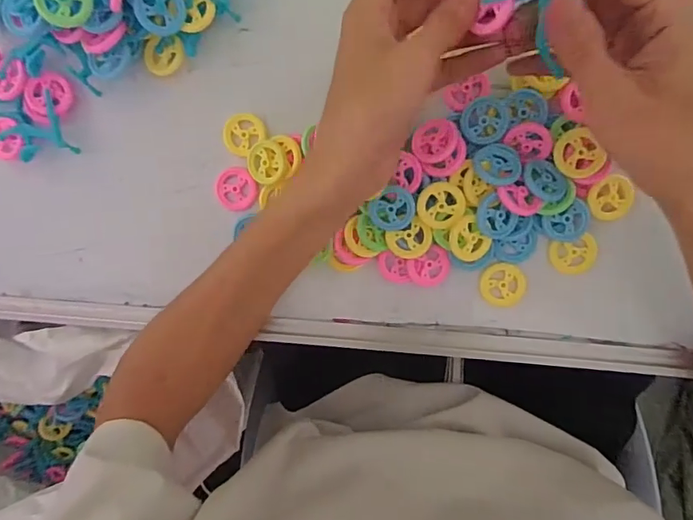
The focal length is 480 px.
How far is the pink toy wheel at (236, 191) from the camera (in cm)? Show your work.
Edge pixels: (236, 166), (236, 211)
True span ~ 3.2 cm
Span in the image = 211 - 166 = 45 px
Distance from the camera = focal length * true span / span in the image = 480 * 3.2 / 45 = 34.1 cm
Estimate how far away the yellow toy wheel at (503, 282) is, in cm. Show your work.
Edge pixels: (478, 285), (527, 285)
True span ~ 3.3 cm
Span in the image = 527 - 478 = 49 px
Distance from the camera = focal length * true span / span in the image = 480 * 3.3 / 49 = 32.3 cm
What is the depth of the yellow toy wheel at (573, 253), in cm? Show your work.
Edge pixels: (547, 253), (597, 253)
True span ~ 3.3 cm
Span in the image = 597 - 547 = 50 px
Distance from the camera = focal length * true span / span in the image = 480 * 3.3 / 50 = 31.7 cm
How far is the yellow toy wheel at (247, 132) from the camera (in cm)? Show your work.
Edge pixels: (226, 148), (260, 118)
True span ~ 3.1 cm
Span in the image = sqrt((260 - 226)**2 + (148 - 118)**2) = 45 px
Distance from the camera = focal length * true span / span in the image = 480 * 3.1 / 45 = 33.1 cm
